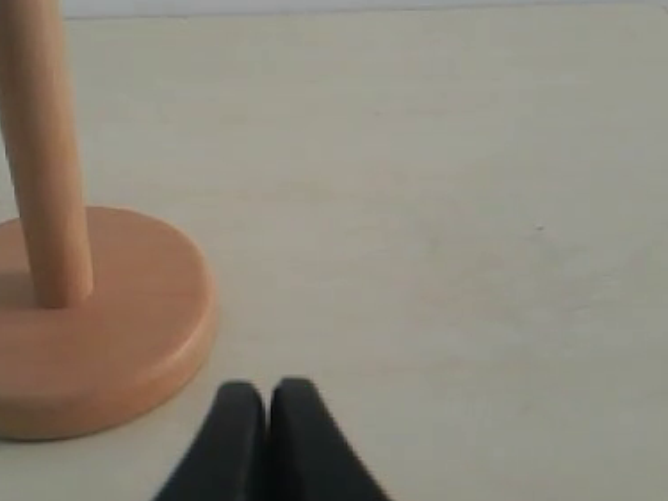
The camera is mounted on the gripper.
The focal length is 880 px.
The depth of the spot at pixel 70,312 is 35.4 cm.
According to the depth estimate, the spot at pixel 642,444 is 34.4 cm from the camera.
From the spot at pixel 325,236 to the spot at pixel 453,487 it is 15.6 cm.
